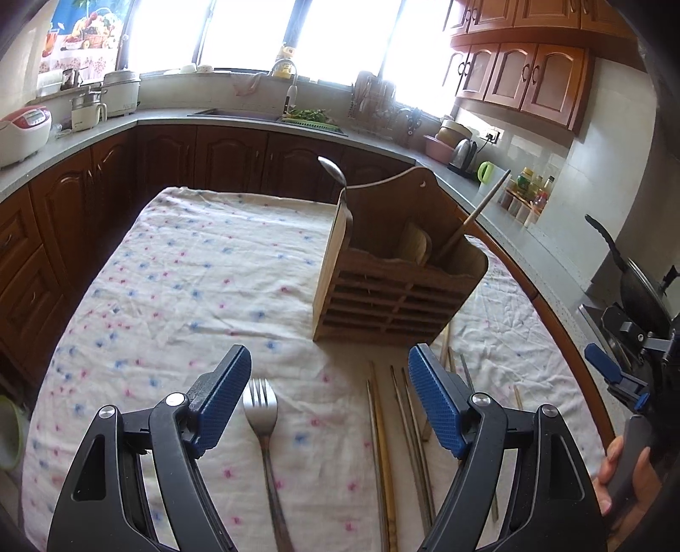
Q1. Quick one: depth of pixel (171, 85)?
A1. 1154 mm

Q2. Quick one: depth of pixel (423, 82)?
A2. 1427 mm

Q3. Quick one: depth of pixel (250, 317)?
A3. 270 mm

